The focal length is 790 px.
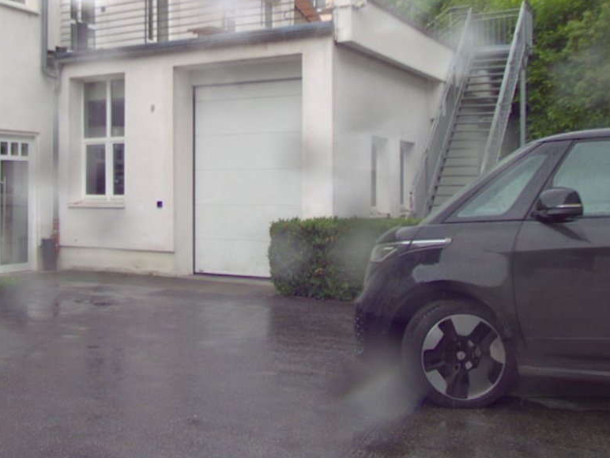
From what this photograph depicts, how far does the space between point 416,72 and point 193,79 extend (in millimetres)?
4712

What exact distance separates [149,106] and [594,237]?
9.71m

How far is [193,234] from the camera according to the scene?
14.2 meters

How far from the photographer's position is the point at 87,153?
14841mm

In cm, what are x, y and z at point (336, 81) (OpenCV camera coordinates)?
(45, -223, 1245)

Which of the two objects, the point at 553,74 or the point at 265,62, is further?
the point at 553,74

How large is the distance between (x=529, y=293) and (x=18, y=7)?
11.5m

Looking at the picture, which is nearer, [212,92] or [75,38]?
[212,92]

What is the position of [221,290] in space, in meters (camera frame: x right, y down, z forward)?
(-1.24, 0.87, 11.51)

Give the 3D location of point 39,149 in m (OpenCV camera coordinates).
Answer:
(-5.02, -1.46, 14.32)

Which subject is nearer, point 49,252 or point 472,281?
point 472,281

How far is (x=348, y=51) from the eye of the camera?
12.9m

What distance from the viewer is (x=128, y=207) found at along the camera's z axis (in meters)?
14.0

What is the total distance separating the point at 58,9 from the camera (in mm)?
14621

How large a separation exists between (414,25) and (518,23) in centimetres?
840

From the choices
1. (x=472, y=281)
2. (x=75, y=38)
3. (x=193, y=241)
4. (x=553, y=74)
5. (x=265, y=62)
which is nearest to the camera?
(x=472, y=281)

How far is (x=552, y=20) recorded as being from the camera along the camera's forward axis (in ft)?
71.2

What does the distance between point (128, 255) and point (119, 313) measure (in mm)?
1024

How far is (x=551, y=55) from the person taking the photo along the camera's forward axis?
70.9ft

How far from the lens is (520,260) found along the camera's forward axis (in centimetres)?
556

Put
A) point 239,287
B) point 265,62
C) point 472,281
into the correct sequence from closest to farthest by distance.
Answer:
1. point 472,281
2. point 239,287
3. point 265,62

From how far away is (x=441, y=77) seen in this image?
17.2m

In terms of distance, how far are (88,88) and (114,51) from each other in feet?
6.65
